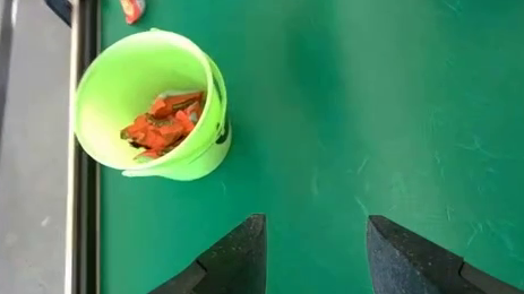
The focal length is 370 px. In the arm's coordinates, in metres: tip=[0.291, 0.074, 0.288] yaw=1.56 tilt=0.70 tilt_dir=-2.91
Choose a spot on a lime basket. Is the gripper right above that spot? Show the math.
Lime basket: at (152, 103)
Where the gripper would land: (353, 274)
Gap right in the image ≈ -0.224 m
Gap up in the image ≈ 0.199 m
Image right, in the arm's axes = (cos(yaw), sin(yaw)) = (cos(1.56), sin(1.56)) = (0.011, 1.000)
Image up, in the arm's axes = (-sin(yaw), cos(yaw)) = (-1.000, 0.011)
Move = gap right × image right + gap up × image up = -0.224 × (0.011, 1.000) + 0.199 × (-1.000, 0.011) = (-0.201, -0.222) m
New position = tip + move = (0.291, 0.074) + (-0.201, -0.222) = (0.090, -0.148) m
Distance to move = √((-0.201)² + (-0.222)²) = 0.299 m
Lined up (within 0.02 m)? 0.299 ≥ 0.02, so no
